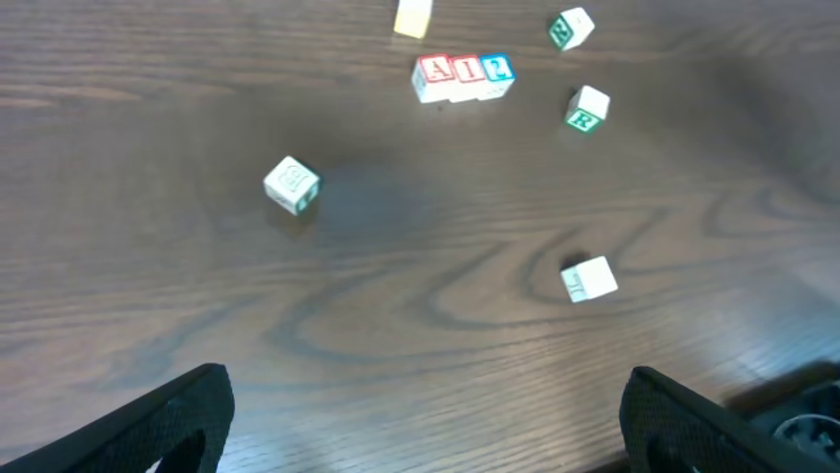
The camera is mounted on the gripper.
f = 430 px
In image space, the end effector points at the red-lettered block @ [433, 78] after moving up.
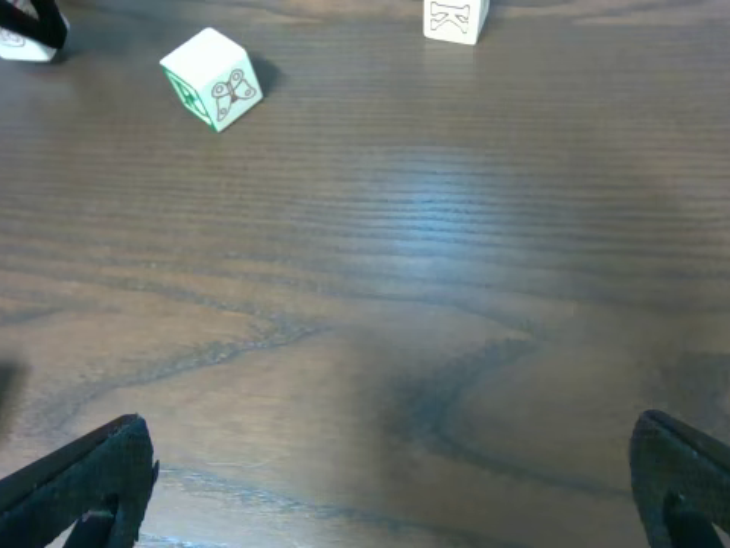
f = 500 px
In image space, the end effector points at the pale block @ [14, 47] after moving up.
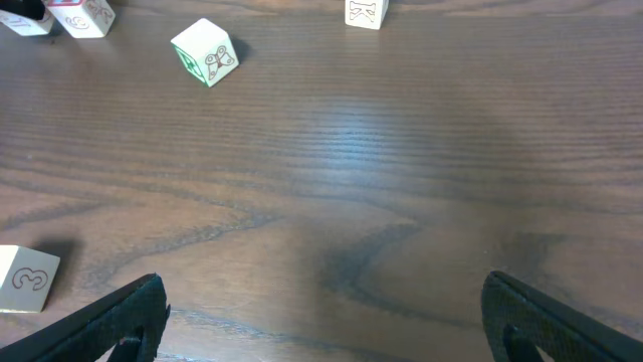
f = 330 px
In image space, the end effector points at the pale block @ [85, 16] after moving up.
